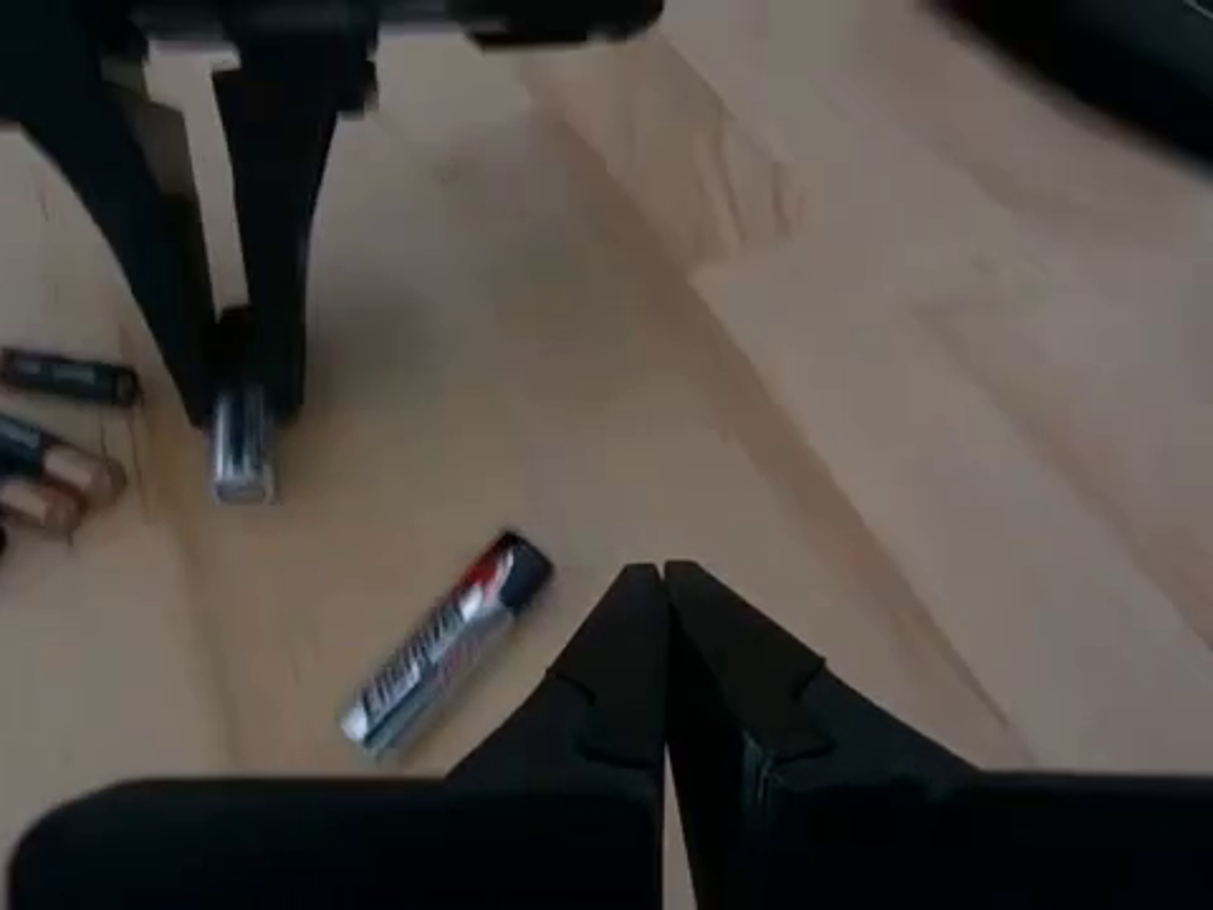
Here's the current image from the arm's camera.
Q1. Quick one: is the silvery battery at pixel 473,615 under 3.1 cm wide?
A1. yes

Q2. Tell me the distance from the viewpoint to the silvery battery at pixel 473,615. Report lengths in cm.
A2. The range from the camera to the silvery battery at pixel 473,615 is 15.8 cm.

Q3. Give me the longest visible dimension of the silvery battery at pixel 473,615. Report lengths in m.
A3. The estimated length of the silvery battery at pixel 473,615 is 0.049 m.

